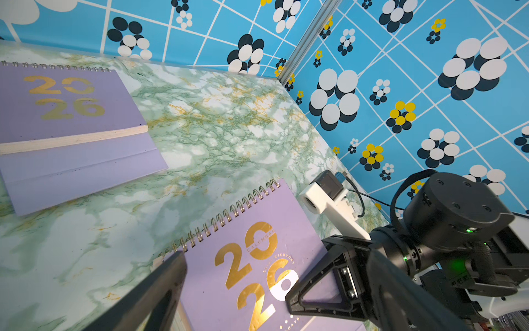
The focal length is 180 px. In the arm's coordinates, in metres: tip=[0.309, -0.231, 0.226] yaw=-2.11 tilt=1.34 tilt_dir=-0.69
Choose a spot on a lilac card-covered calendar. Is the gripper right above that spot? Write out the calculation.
Lilac card-covered calendar: pixel (248, 258)
Going straight down, the gripper lands at: (192, 310)
Error right in the image ≈ 0.036 m
Error up in the image ≈ 0.040 m
Image right, in the arm's axes = (cos(yaw), sin(yaw)) = (cos(-2.11), sin(-2.11)) = (-0.513, -0.858)
Image up, in the arm's axes = (-sin(yaw), cos(yaw)) = (0.858, -0.513)
Move = error right × image right + error up × image up = 0.036 × (-0.513, -0.858) + 0.040 × (0.858, -0.513) = (0.016, -0.051) m
New position = tip + move = (0.309, -0.231) + (0.016, -0.051) = (0.325, -0.282) m
Distance to move = √(0.016² + (-0.051)²) = 0.053 m
Lined up (within 0.02 m)? 0.053 ≥ 0.02, so no
